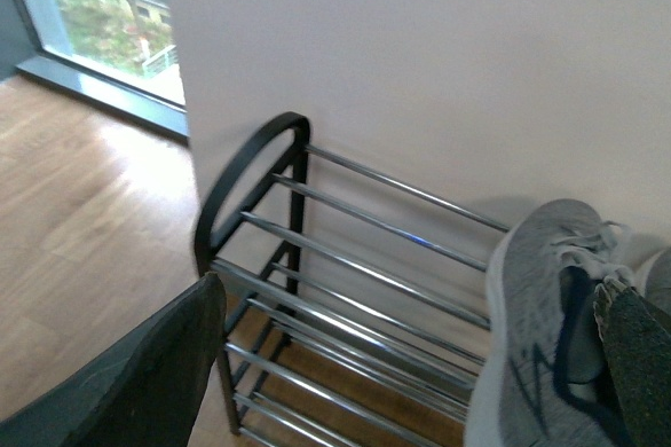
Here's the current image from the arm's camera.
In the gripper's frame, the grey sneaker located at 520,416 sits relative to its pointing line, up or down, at 16.9 centimeters down.
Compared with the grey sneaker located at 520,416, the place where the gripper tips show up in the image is higher.
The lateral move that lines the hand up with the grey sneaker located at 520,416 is 7.9 centimeters to the right.
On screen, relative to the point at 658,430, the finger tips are higher.
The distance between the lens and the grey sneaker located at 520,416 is 25.8 centimeters.
